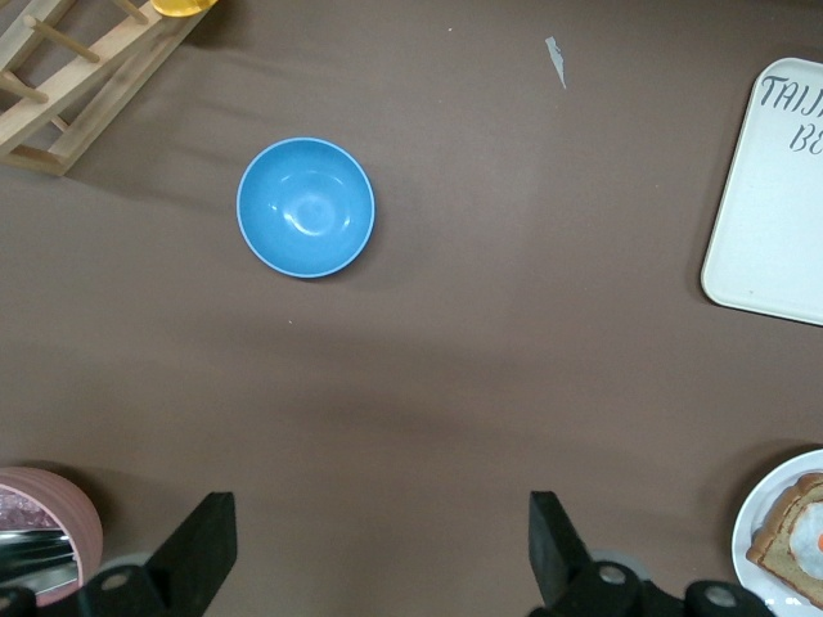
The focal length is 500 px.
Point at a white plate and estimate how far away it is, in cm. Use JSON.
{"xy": [755, 577], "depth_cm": 58.2}
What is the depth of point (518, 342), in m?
0.558
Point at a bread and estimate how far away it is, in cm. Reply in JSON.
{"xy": [769, 552], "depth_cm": 56.0}
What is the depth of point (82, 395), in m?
0.558
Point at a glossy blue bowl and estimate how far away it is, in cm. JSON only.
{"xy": [304, 193], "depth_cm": 52.1}
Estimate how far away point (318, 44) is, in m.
0.511
